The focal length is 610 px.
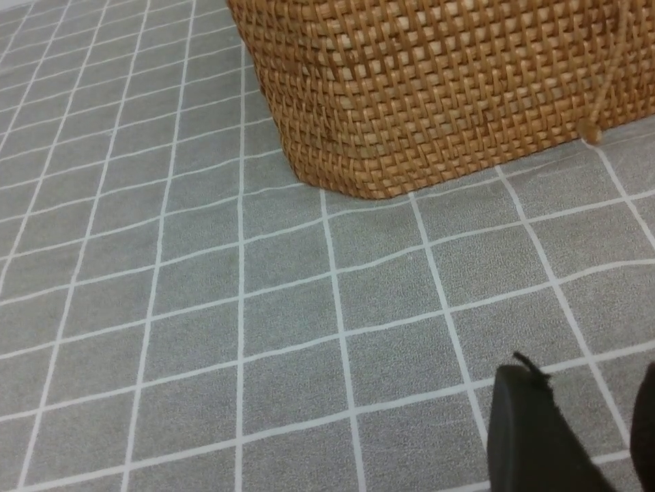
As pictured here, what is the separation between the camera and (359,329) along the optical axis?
0.276 meters

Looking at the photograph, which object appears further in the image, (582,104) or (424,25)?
(582,104)

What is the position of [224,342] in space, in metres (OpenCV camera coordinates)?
(-0.048, 0.045, 0.290)

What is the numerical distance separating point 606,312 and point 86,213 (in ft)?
1.006

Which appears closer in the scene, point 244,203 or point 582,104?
point 582,104

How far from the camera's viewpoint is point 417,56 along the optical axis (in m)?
0.285

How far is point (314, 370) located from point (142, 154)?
237 millimetres

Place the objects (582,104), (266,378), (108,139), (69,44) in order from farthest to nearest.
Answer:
(69,44) → (108,139) → (582,104) → (266,378)

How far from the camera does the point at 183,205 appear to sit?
1.234ft

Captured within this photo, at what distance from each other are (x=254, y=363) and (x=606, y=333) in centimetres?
14.9

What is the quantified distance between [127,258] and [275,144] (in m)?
0.118

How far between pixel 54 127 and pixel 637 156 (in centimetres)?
41.7

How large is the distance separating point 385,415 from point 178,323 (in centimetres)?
11.9

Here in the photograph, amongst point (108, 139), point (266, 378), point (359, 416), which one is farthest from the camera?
point (108, 139)

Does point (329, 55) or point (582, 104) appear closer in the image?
point (329, 55)

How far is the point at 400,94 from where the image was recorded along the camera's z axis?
0.968 feet

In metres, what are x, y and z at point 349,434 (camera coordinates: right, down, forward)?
(0.009, 0.073, 0.240)

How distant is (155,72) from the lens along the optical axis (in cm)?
52.4

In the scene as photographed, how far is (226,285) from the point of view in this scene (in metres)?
0.317

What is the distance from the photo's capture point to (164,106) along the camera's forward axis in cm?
47.5

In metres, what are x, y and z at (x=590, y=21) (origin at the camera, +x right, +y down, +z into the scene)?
(0.123, -0.105, 0.288)

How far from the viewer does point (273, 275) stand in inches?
12.38

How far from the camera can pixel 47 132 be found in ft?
1.609
